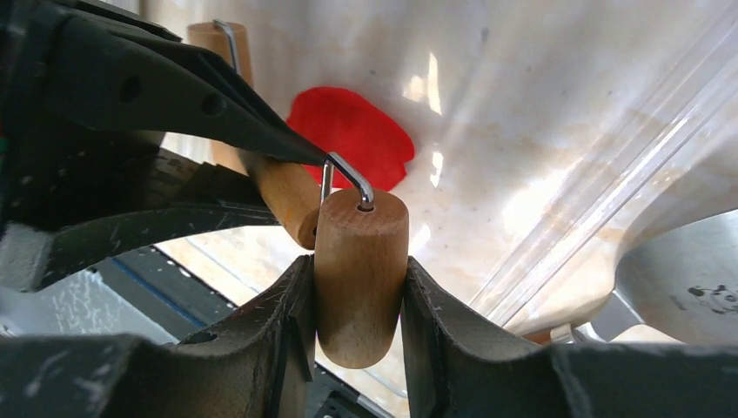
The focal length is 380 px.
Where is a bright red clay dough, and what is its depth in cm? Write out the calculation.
Position in the image: (334, 117)
Opposite edges: (300, 94), (404, 167)
Size in pixels = √((404 − 300)² + (167 − 94)²) = 127 px
Actual size ≈ 7.7 cm
Distance = focal length × actual size / size in pixels = 380 × 7.7 / 127 = 23.0 cm
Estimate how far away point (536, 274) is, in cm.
21.7
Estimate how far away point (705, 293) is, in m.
0.167
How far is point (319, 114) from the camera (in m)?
0.227
